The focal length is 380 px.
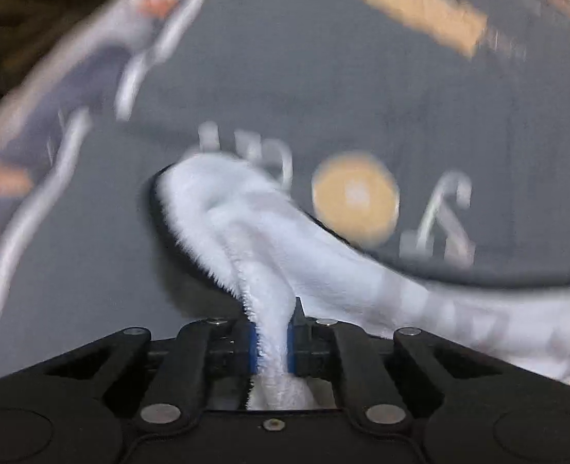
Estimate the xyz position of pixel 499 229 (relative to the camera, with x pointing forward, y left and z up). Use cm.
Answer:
(23.9, -15.1, -0.1)

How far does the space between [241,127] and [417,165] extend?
12.9 centimetres

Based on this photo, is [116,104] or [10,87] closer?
[116,104]

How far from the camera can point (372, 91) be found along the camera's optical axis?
303mm

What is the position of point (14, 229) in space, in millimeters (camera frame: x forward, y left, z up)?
(187, 160, -1)

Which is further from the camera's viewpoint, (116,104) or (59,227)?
(116,104)

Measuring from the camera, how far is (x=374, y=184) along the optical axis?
0.245 m

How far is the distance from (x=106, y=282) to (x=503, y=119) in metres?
0.361

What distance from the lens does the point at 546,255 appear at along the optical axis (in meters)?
0.233

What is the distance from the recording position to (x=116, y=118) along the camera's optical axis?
0.799 feet

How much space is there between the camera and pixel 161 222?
0.205 m

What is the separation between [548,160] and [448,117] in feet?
0.377

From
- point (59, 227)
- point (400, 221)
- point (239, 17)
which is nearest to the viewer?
point (59, 227)

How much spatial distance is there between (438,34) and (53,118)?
0.435m

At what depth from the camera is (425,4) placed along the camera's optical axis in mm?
465

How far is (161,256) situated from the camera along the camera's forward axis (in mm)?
195

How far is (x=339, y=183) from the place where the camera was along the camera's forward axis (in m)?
0.241

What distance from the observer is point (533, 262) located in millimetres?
227

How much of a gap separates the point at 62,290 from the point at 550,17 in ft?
3.279

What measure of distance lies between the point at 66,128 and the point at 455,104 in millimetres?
327

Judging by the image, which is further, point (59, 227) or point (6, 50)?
point (6, 50)

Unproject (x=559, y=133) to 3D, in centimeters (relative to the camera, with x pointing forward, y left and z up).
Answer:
(33.2, -30.4, 10.2)

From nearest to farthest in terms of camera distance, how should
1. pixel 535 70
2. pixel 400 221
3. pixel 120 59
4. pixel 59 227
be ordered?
pixel 59 227, pixel 400 221, pixel 120 59, pixel 535 70
